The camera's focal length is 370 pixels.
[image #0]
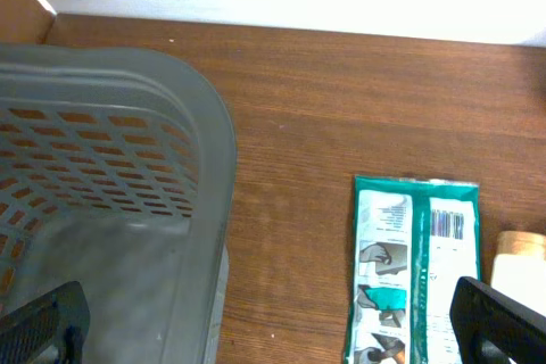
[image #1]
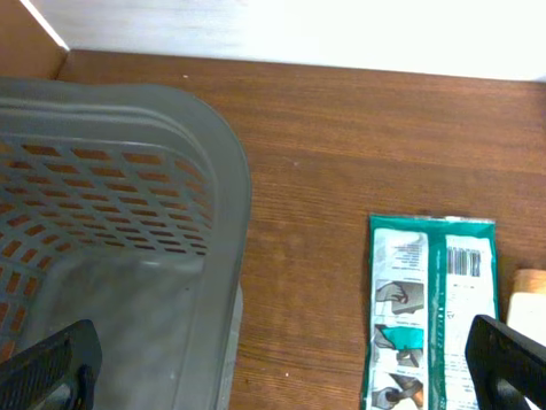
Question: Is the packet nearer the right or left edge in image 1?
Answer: right

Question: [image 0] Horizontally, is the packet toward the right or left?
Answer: right

